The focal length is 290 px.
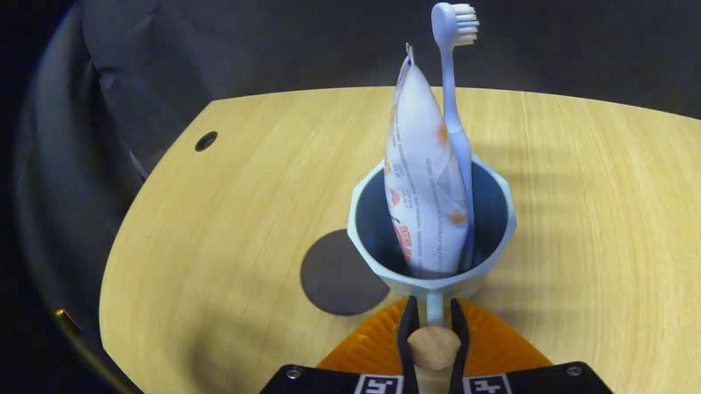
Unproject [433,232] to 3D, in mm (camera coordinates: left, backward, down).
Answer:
(-34, -114, 17)

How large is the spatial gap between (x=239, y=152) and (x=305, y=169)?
13.4cm

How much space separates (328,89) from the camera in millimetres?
408

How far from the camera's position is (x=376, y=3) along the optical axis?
26.7 centimetres

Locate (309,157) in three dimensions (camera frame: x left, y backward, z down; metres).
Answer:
(0.049, -0.324, -0.051)

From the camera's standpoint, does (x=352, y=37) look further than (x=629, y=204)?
Yes

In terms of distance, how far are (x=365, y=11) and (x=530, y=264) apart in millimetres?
365

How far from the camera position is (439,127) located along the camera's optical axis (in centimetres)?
9.3

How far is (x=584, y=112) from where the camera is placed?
0.778 feet

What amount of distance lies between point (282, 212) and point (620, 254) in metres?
0.320

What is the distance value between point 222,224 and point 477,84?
38.0 centimetres

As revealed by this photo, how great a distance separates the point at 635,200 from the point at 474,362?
24.7 centimetres

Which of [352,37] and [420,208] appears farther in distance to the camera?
[352,37]

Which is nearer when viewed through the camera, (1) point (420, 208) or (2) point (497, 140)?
(1) point (420, 208)

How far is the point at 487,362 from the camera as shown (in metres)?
0.067

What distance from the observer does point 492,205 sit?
0.433 ft

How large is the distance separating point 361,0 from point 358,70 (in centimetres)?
12.5

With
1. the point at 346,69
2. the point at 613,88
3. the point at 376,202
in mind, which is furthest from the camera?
the point at 346,69

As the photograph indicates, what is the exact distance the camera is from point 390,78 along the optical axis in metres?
0.369

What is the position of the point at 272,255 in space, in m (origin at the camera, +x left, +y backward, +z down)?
(0.078, -0.263, 0.063)

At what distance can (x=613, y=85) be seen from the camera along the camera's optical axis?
0.217 meters

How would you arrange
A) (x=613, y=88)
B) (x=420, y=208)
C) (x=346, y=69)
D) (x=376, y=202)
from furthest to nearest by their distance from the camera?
(x=346, y=69) > (x=613, y=88) > (x=376, y=202) > (x=420, y=208)

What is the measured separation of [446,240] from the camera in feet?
0.372
